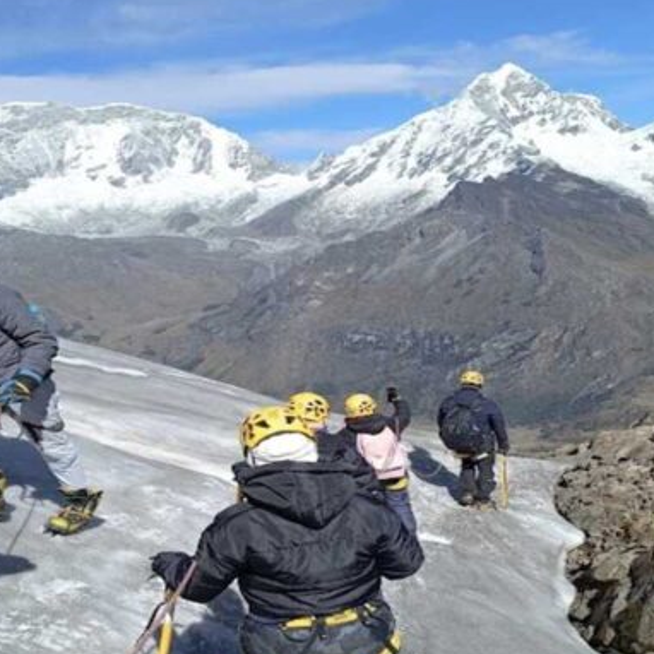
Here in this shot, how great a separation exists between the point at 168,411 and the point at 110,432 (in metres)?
4.11

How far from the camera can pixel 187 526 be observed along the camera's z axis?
1397 cm

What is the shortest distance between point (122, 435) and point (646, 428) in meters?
14.4

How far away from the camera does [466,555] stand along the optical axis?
54.2 feet

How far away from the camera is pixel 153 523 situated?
13593mm

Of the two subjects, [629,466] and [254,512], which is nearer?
[254,512]

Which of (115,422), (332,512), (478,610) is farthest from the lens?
(115,422)

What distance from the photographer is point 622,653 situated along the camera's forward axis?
1390cm

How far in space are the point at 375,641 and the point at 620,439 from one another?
19.5 metres

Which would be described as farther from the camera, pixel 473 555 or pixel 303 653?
pixel 473 555

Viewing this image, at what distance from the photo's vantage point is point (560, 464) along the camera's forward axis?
25.7m

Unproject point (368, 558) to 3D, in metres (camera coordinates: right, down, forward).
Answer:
(0.34, 1.91, 7.50)

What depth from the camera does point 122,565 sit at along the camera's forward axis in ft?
38.0

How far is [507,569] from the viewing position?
16.7 m

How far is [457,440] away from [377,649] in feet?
39.8

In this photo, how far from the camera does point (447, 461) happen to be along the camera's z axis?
24723mm

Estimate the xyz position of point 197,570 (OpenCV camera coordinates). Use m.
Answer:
(-1.06, 2.00, 7.43)

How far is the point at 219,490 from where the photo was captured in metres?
16.5

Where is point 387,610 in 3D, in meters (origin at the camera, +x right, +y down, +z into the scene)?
(0.53, 2.46, 7.87)

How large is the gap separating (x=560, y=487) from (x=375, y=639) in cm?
1660

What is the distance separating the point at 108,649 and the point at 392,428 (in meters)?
7.51

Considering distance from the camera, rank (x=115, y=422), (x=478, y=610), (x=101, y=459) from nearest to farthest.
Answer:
(x=478, y=610) < (x=101, y=459) < (x=115, y=422)

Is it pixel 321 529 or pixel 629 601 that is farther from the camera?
pixel 629 601
